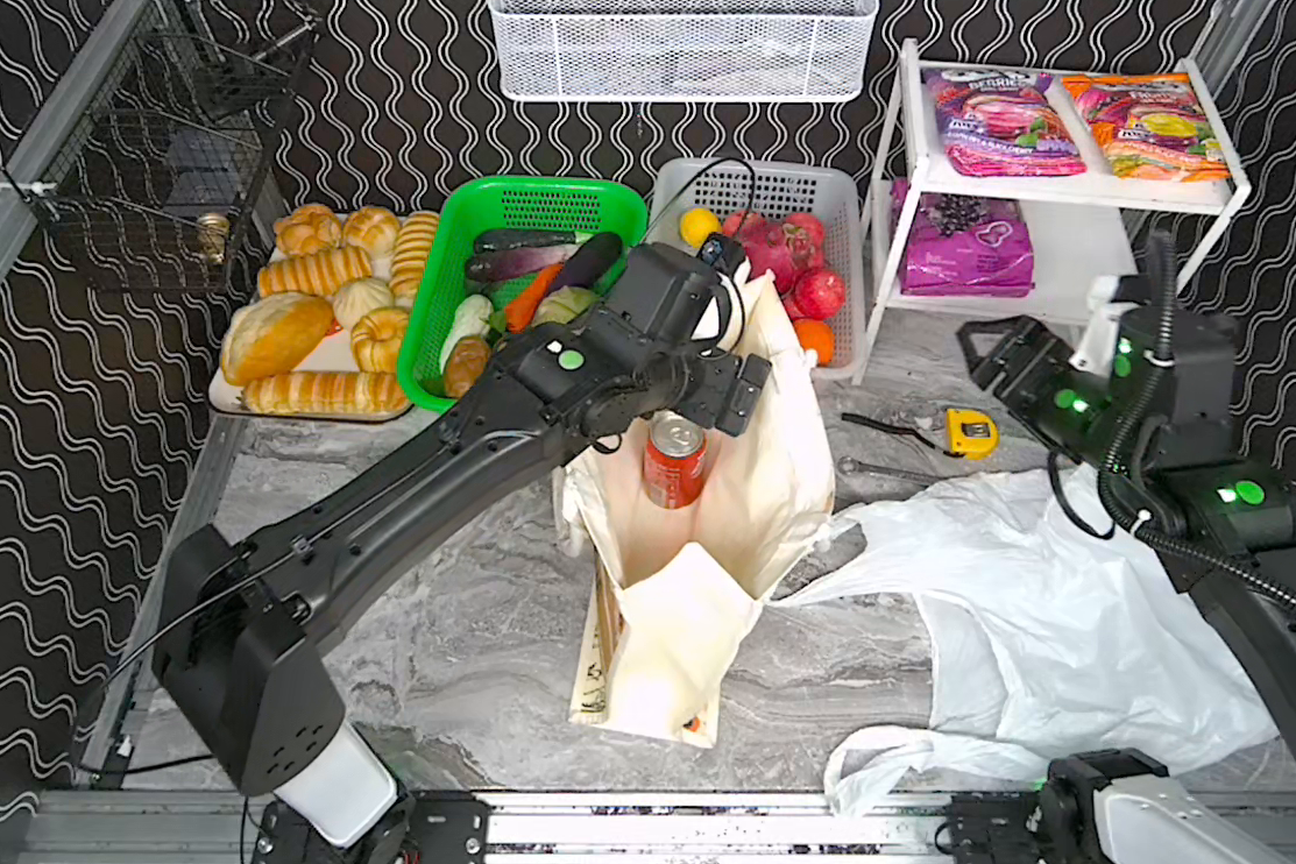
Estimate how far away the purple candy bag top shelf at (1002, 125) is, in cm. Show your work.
True size ≈ 12.1 cm
Edge pixels: (937, 125), (1068, 125)
Size in the image = 1068 − 937 = 131 px
Focal length ≈ 870 px
Distance from the camera = focal length × true size ÷ size in the image = 870 × 12.1 ÷ 131 = 80.4 cm
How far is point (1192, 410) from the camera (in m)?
0.538
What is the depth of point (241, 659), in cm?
41.5
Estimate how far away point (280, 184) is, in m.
1.201
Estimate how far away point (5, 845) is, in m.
0.735
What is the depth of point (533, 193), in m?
1.172
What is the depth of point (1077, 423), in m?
0.625
